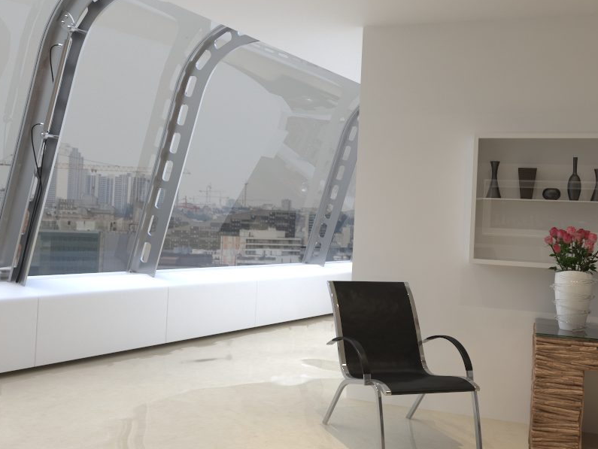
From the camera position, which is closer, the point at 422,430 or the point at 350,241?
the point at 422,430

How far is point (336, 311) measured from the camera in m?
4.48

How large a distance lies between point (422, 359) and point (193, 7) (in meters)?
3.01

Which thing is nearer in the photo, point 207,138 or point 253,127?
point 207,138

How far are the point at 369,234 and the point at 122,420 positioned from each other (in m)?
2.23

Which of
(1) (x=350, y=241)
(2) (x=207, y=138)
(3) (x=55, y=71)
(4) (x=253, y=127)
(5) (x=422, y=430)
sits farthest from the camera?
(1) (x=350, y=241)

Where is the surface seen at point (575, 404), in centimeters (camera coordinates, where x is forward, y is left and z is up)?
(397, -162, -105)

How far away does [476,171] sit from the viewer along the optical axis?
476 cm

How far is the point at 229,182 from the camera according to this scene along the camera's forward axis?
25.9 feet

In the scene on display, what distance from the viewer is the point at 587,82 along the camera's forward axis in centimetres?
468

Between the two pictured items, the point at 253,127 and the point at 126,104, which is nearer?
the point at 126,104

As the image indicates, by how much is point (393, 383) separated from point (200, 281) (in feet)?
12.3

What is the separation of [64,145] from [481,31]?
3600mm

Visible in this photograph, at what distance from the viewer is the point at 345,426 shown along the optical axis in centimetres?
450

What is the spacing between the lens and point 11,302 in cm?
526

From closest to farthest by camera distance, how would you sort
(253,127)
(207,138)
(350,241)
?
(207,138), (253,127), (350,241)

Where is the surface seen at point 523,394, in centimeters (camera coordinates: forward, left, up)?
(480, -159, -120)

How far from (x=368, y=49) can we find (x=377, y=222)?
135 centimetres

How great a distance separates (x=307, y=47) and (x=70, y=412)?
3552 mm

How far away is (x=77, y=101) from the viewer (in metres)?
5.78

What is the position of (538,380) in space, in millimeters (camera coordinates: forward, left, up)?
(4041, -1432, -929)

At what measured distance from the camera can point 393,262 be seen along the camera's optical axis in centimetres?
512

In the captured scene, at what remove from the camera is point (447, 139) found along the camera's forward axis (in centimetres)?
499
